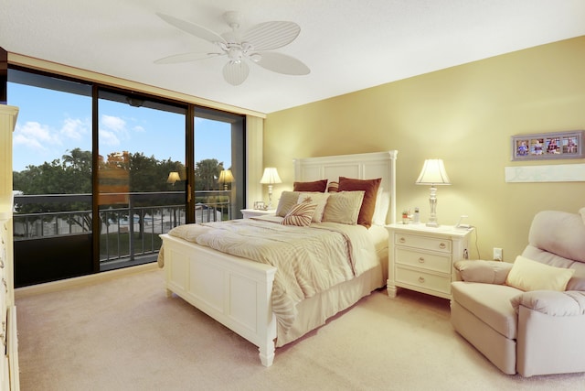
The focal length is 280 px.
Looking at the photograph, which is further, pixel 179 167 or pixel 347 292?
pixel 179 167

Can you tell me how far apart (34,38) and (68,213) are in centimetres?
216

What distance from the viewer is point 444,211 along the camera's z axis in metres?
3.19

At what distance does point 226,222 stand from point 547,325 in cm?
267

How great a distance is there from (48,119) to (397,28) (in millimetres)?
4086

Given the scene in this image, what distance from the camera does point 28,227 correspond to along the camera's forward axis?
346cm

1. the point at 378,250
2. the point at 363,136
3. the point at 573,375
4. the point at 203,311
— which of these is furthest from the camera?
the point at 363,136

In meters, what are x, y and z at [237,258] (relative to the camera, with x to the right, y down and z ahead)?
(-0.42, 0.48, 2.13)

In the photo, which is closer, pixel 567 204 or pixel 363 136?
pixel 567 204

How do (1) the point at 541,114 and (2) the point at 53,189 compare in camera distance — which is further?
(2) the point at 53,189

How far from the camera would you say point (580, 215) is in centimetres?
209

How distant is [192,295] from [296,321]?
3.57 feet

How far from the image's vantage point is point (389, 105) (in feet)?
11.8

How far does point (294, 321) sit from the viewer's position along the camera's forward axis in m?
2.05

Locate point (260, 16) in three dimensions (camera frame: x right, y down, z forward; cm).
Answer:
(-25, -140, 222)

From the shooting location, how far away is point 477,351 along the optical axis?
2012mm

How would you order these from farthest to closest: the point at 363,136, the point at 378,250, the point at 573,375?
1. the point at 363,136
2. the point at 378,250
3. the point at 573,375

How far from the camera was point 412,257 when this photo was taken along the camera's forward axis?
9.35ft

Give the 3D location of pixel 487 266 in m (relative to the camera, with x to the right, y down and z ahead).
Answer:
(1.53, 0.56, 2.22)

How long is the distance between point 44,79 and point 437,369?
4.76 metres

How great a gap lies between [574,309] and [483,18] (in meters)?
2.11

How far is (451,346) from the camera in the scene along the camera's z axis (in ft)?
6.82

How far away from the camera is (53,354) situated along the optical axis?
2010 mm
